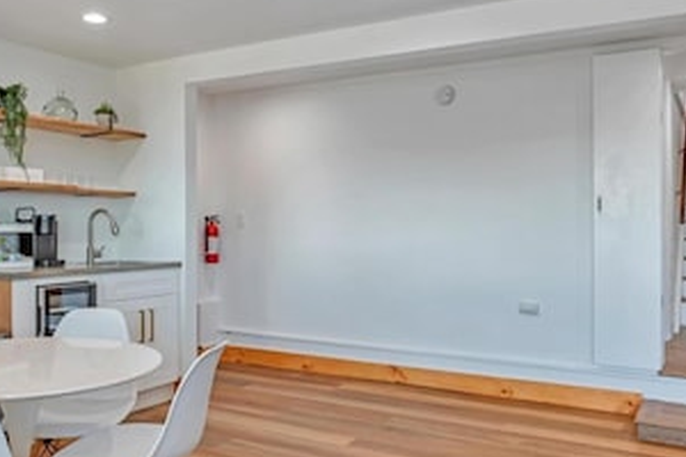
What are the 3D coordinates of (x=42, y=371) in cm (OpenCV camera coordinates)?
(-99, 46, 212)

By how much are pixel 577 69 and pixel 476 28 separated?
2.89 feet

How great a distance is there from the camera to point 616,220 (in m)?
4.11

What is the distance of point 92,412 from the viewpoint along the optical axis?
2.64 m

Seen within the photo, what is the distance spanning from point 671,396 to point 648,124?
5.54ft

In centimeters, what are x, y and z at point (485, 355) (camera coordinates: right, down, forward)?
(101, 89, 463)

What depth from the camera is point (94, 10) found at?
3750 mm

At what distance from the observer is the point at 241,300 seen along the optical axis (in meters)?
5.68

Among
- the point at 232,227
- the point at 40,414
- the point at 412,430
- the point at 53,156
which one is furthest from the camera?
the point at 232,227

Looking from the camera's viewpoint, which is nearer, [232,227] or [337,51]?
[337,51]

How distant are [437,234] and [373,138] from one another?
36.0 inches

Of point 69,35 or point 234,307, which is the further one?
point 234,307

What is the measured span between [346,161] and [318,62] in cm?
101

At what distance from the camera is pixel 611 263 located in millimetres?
4126

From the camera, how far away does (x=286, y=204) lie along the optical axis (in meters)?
5.44

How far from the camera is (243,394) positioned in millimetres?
4616

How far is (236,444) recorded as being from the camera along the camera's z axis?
11.8 feet

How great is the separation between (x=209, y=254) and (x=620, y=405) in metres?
3.41

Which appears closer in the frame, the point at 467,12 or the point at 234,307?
the point at 467,12

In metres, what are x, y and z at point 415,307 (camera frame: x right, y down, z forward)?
(0.54, 0.59, 4.92)

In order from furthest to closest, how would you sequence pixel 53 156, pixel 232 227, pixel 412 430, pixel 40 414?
1. pixel 232 227
2. pixel 53 156
3. pixel 412 430
4. pixel 40 414

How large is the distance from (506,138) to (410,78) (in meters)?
0.88

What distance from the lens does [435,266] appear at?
15.8 ft
